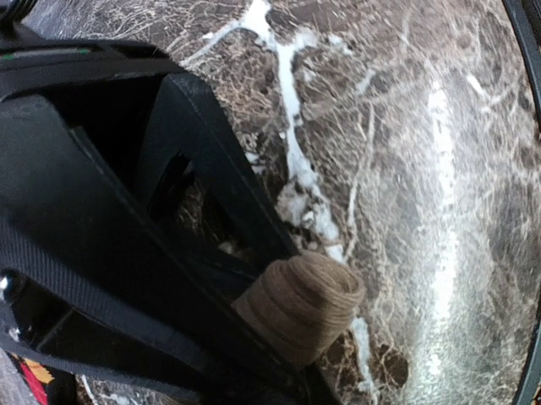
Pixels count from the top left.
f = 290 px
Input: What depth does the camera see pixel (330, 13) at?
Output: The depth is 9.8cm.
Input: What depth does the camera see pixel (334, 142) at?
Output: The depth is 9.7cm.
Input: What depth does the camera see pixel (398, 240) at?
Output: The depth is 8.8cm.
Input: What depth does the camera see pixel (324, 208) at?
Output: The depth is 9.7cm.
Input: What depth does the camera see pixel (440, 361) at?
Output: The depth is 8.0cm.
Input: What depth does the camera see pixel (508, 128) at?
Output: The depth is 7.5cm.
